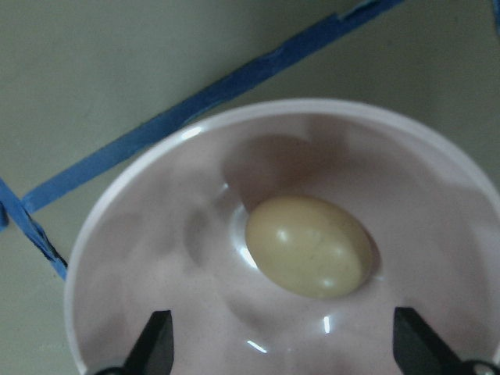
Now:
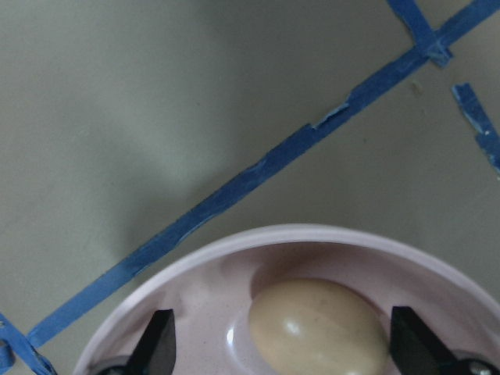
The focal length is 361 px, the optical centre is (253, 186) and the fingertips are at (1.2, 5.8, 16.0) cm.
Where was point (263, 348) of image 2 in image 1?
[255, 255]
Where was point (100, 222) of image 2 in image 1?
[104, 91]
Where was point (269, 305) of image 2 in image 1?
[263, 217]
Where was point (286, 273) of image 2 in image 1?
[282, 188]
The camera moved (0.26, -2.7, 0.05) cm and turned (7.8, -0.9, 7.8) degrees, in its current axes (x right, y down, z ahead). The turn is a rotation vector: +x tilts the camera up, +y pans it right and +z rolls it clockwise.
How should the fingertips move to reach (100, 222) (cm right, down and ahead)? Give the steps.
Same point in image 1: (104, 91)
Lens distortion: small
Without the rotation = (104, 91) rotated by (-7.8, 0.9, -7.8) degrees = (106, 162)
Shift in y = 162 - 222 = -60 px
Pixels from centre = 162 - 186 = -24 px
Depth = (focal length × move down - pixels from centre × move ahead) / shift = (361 × (-2.7) - (-24) × 0.05) / (-60) = (-974.7 - (-1.2)) / (-60) = -973.5 / (-60) = 16.2 cm
Right of the camera = (x - centre x) × depth / focal length = (100 - 253) × 16.2 / 361 = -6.9 cm
Down from the camera = (y - centre y) × depth / focal length = (222 - 186) × 16.2 / 361 = 1.6 cm
Offset = (right, down, depth) - fingertips = (-6.9, 1.6, 16.2) - (1.2, 5.8, 16.0) = (-8.1, -4.2, 0.2) cm
If I closed now, would that point be between the fingertips? no
